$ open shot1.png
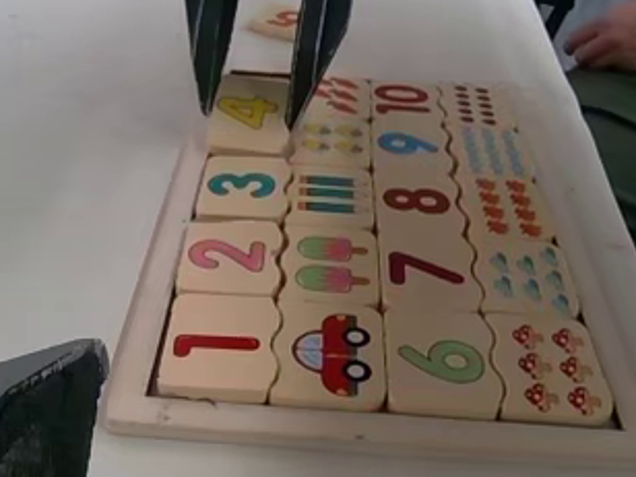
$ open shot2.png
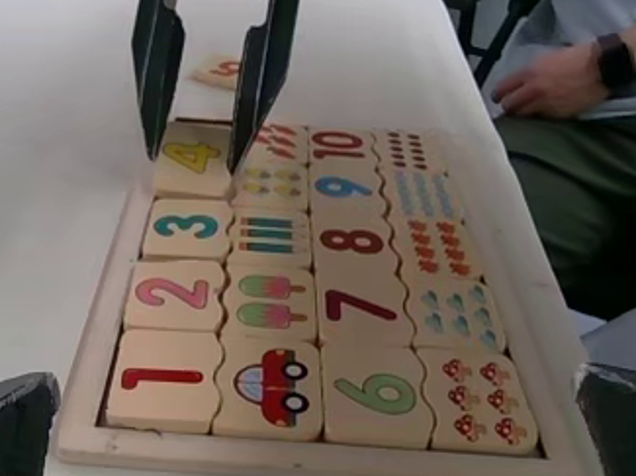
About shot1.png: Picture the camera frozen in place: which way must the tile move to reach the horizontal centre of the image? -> Right.
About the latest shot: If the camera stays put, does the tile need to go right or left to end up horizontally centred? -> Right.
